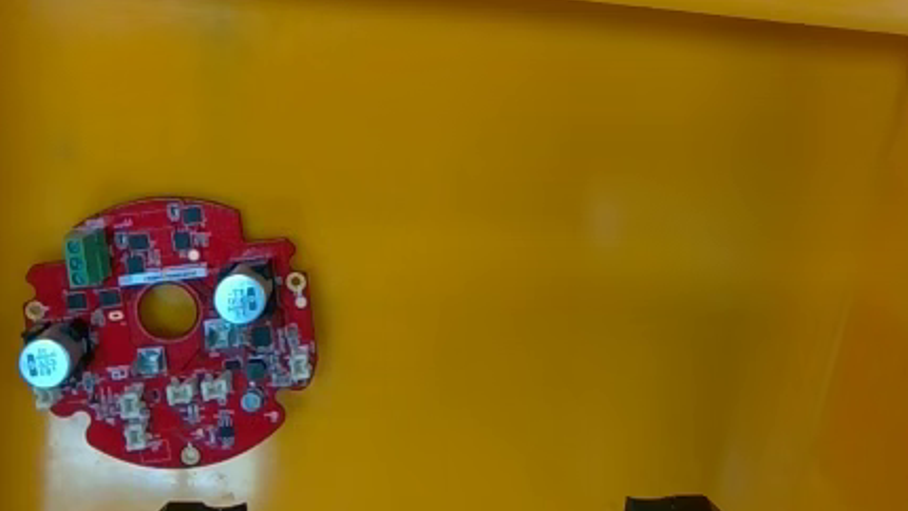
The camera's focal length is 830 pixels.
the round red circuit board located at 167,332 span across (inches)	3.3
